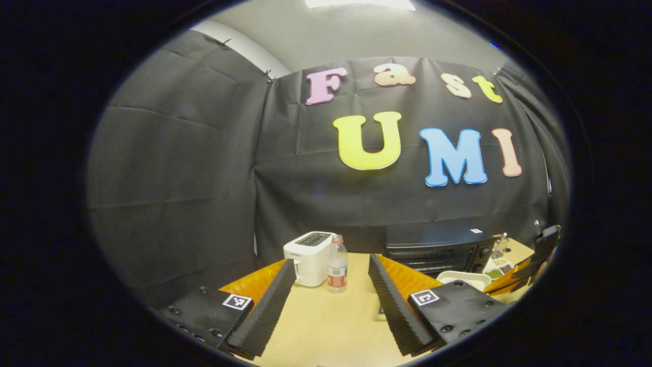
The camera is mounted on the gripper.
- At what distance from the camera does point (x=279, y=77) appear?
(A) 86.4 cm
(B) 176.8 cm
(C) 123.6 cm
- (C)
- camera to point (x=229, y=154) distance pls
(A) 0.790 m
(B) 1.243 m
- (A)
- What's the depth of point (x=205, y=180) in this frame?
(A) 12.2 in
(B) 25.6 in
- (B)
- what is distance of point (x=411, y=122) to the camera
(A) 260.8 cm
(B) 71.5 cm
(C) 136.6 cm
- (B)
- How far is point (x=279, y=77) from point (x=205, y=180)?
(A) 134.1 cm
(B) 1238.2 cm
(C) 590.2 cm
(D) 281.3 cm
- (A)
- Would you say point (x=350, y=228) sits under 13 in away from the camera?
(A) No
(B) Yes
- (A)
